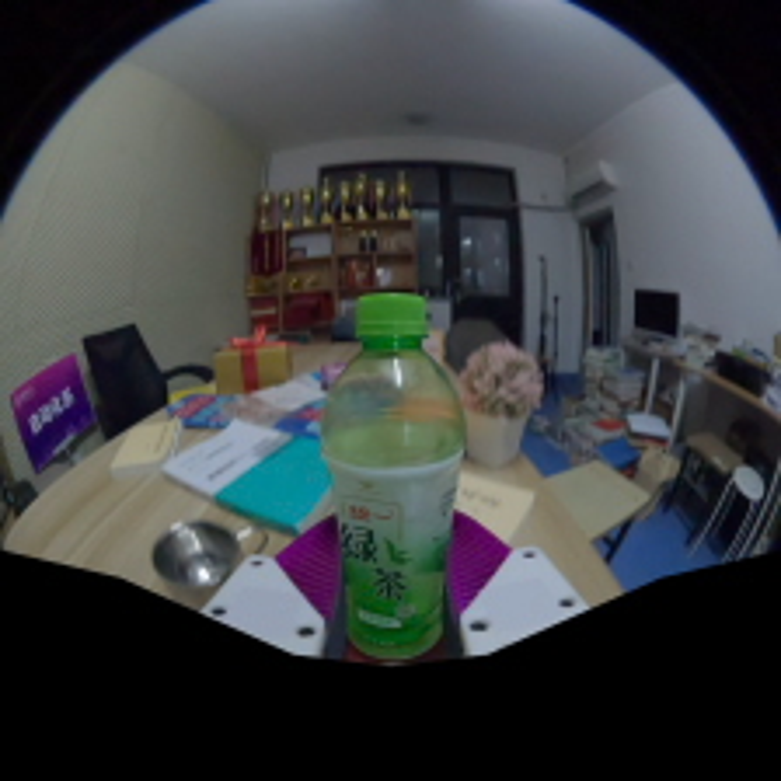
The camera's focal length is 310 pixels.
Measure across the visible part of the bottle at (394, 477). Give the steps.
True span ≈ 4.3 cm
Opposite edges: (332, 477), (458, 477)
Span in pixels = 458 - 332 = 126 px
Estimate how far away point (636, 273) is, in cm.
177.0
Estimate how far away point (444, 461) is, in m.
0.10
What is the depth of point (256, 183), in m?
2.41
